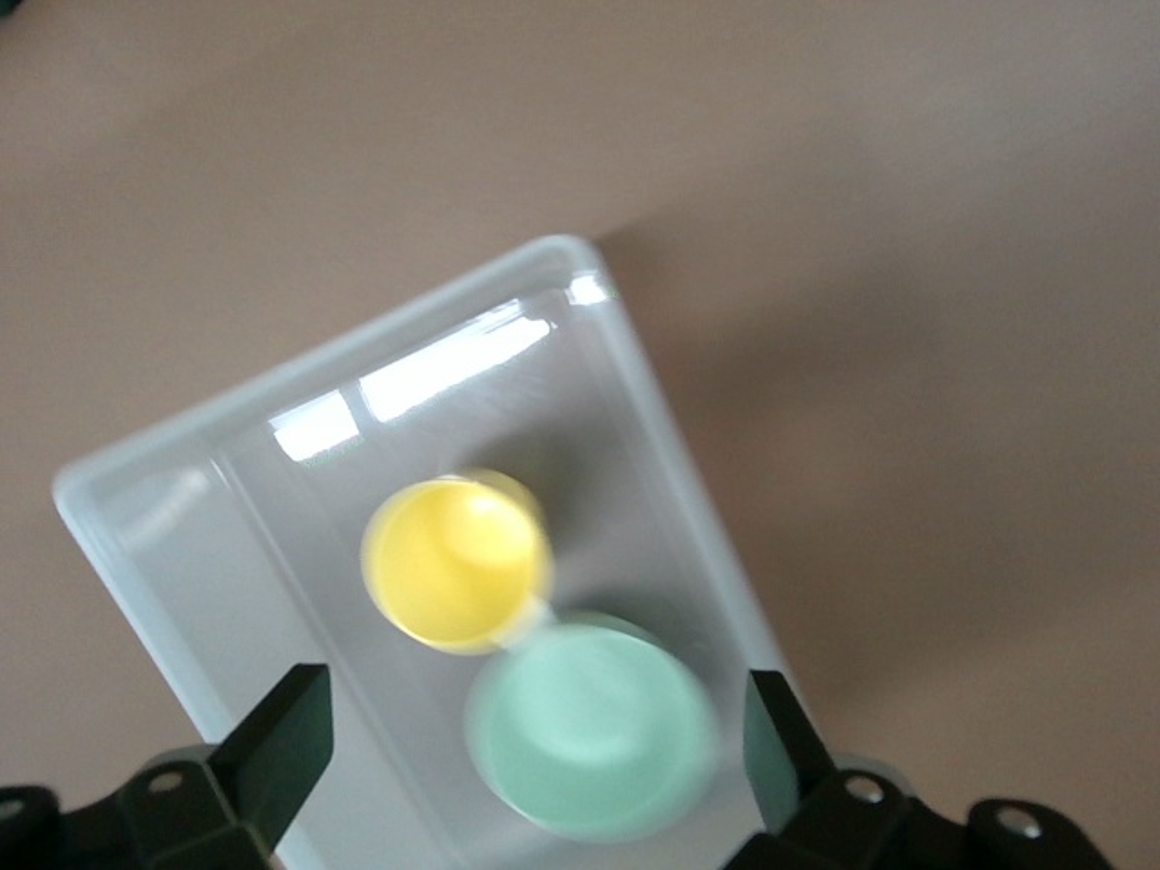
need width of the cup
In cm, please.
~8.4cm
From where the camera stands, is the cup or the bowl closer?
the cup
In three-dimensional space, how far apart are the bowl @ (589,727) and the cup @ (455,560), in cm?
~14.2cm
